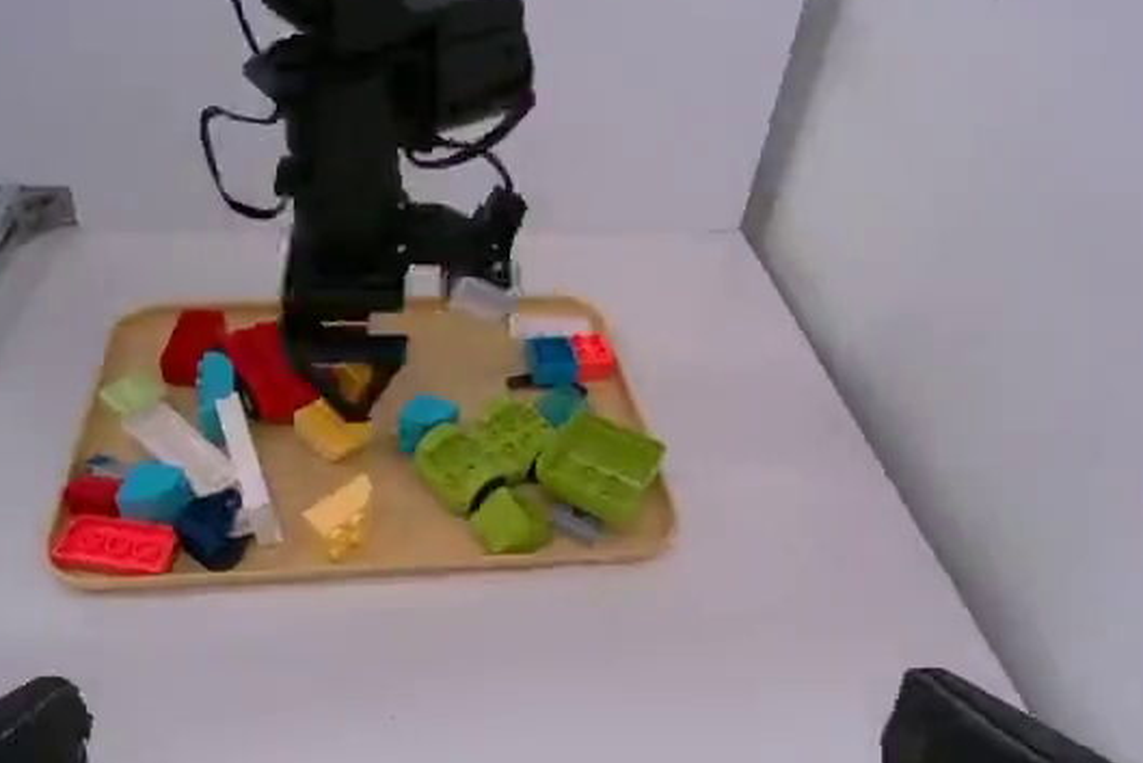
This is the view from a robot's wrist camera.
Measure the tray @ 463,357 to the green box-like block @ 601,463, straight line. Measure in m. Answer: 0.164 metres
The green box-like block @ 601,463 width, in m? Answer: 0.064 metres
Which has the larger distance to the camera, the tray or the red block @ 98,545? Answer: the tray
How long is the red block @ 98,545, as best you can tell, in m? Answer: 0.069 metres
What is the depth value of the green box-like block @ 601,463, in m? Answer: 0.536 metres
